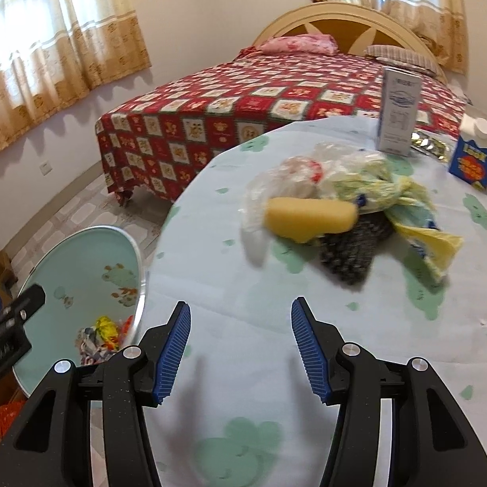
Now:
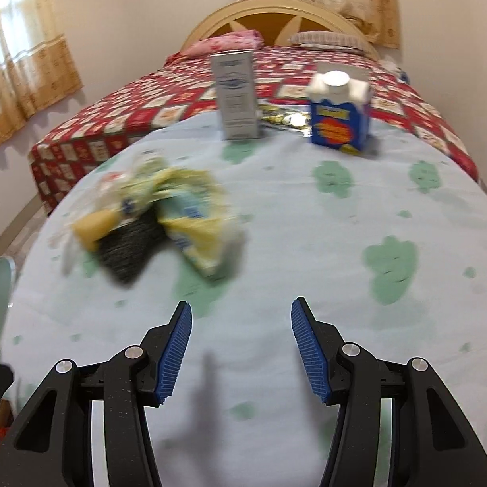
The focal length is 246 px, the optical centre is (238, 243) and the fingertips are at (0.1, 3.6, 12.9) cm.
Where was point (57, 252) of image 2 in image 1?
[227, 234]
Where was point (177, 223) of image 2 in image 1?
[424, 233]
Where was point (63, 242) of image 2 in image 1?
[235, 224]
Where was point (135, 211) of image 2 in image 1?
[366, 210]
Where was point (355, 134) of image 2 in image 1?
[486, 175]
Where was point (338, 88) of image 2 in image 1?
[485, 135]
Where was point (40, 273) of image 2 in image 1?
[208, 259]
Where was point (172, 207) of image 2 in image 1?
[407, 214]
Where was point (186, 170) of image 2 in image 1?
[413, 182]
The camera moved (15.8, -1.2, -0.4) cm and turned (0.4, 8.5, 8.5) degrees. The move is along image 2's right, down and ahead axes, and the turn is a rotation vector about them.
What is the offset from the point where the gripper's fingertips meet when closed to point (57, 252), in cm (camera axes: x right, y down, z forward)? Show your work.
Match in image 1: (227, 234)
Lens distortion: too large to triangulate
Estimated depth ≈ 21.9 cm
Right of the camera ≈ -20.1 cm
Down from the camera ≈ 0.9 cm
Offset = (right, down, depth) − fingertips = (-20.1, 0.9, 21.9) − (0.1, 3.6, 12.9) = (-20.2, -2.7, 9.0) cm
Between the fingers? no
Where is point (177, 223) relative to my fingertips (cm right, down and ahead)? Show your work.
Match in image 1: (424, 233)
Lens distortion: too large to triangulate
Estimated depth ≈ 17.0 cm
Right of the camera = (x − centre x) × depth ÷ focal length = (177 − 238) × 17.0 ÷ 246 = -4.2 cm
Down from the camera = (y − centre y) × depth ÷ focal length = (223 − 243) × 17.0 ÷ 246 = -1.4 cm
Offset = (right, down, depth) − fingertips = (-4.2, -1.4, 17.0) − (0.1, 3.6, 12.9) = (-4.3, -5.0, 4.1) cm
Between the fingers? no
